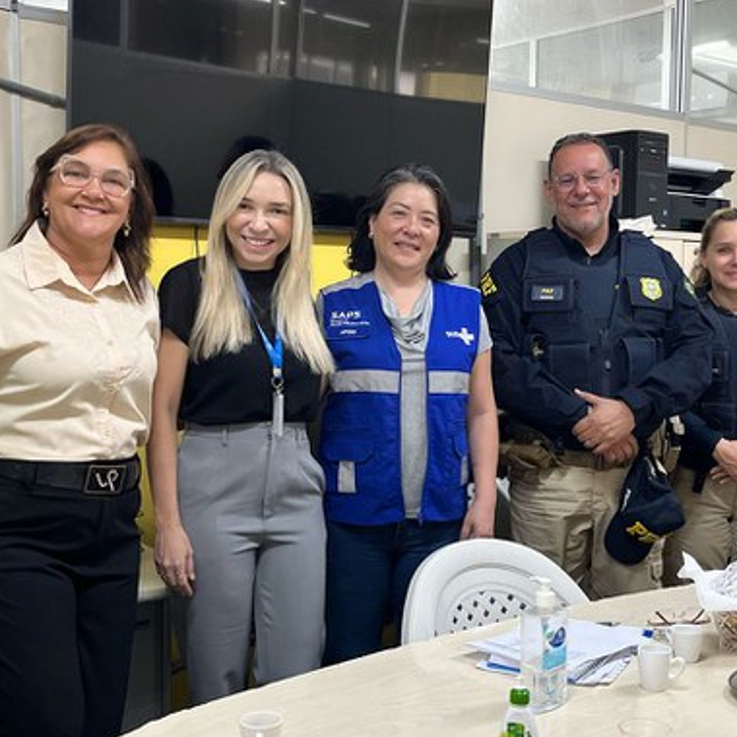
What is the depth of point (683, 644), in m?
1.862
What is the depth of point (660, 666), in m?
1.740
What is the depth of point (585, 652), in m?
1.892
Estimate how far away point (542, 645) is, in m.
1.684
